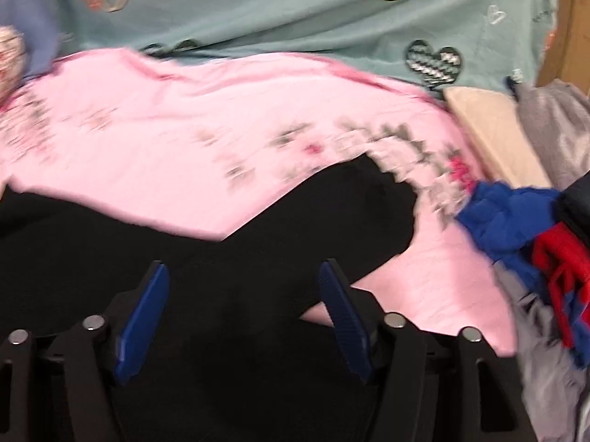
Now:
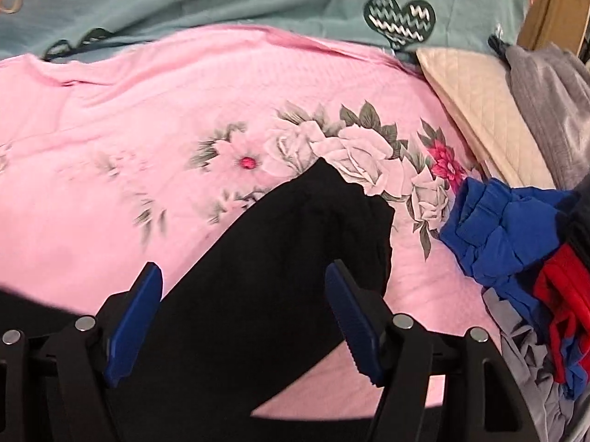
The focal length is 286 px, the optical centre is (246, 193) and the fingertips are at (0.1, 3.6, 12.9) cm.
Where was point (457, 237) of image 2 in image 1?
[469, 216]
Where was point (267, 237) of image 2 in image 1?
[322, 198]
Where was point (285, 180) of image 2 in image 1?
[341, 163]
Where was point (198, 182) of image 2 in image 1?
[276, 156]
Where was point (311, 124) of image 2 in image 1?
[361, 131]
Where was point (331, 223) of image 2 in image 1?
[370, 194]
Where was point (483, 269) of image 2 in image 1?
[491, 243]
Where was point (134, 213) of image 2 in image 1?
[225, 169]
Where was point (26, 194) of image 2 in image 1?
[126, 147]
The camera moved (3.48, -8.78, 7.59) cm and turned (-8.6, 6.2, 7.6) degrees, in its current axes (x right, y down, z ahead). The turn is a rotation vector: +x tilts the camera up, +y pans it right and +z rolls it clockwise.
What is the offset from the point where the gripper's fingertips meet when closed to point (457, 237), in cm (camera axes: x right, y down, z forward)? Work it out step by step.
In image 1: (469, 216)
Lens distortion: too large to triangulate
Depth ≈ 21.7 cm
Right of the camera ≈ 20.3 cm
Down from the camera ≈ 4.2 cm
Offset = (right, down, depth) − fingertips = (20.3, 4.2, 21.7) − (0.1, 3.6, 12.9) = (20.2, 0.6, 8.8) cm
Between the fingers? no
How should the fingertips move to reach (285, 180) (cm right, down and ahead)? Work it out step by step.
In image 1: (341, 163)
Lens distortion: small
Corrected for the turn = (341, 163) rotated by (8.6, -6.2, -7.6) degrees = (302, 110)
Disparity in y = 110 − 180 = -70 px
Pixels from centre = 110 − 193 = -83 px
Depth = (focal length × move down − pixels from centre × move ahead) / disparity = (286 × (-8.78) − (-83) × 7.59) / (-70) = (-2511.08 − (-629.97)) / (-70) = -1881.11 / (-70) = 26.9 cm
Right of the camera = (x − centre x) × depth / focal length = (285 − 246) × 26.9 / 286 = 3.7 cm
Down from the camera = (y − centre y) × depth / focal length = (180 − 193) × 26.9 / 286 = -1.2 cm
Offset = (right, down, depth) − fingertips = (3.7, -1.2, 26.9) − (0.1, 3.6, 12.9) = (3.6, -4.8, 14.0) cm
Between the fingers? no
